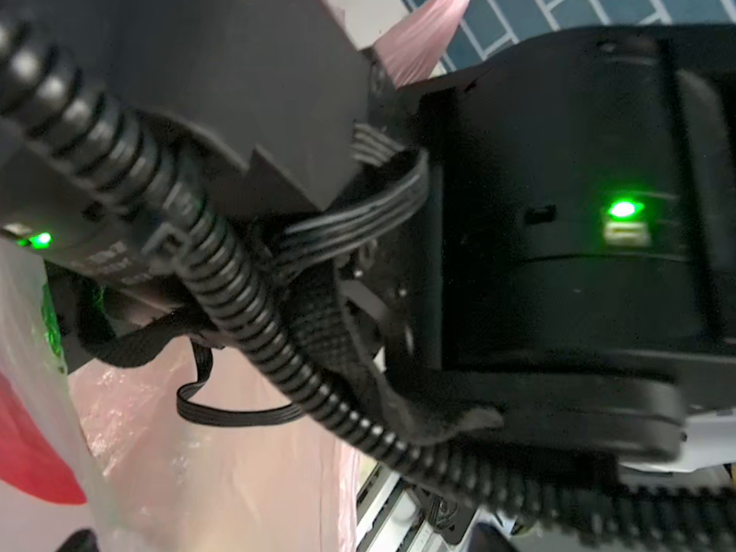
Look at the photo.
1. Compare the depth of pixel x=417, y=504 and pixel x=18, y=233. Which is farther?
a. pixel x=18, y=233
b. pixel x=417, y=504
b. pixel x=417, y=504
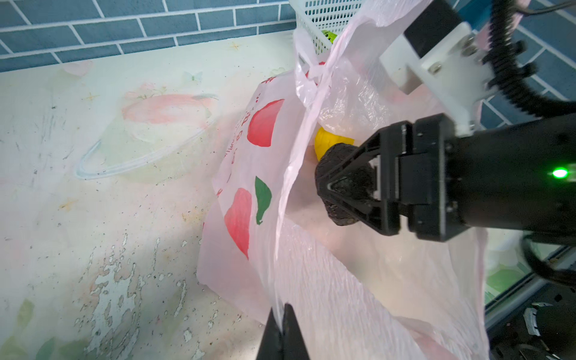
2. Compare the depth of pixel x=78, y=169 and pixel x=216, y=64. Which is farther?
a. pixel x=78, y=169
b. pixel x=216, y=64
b. pixel x=216, y=64
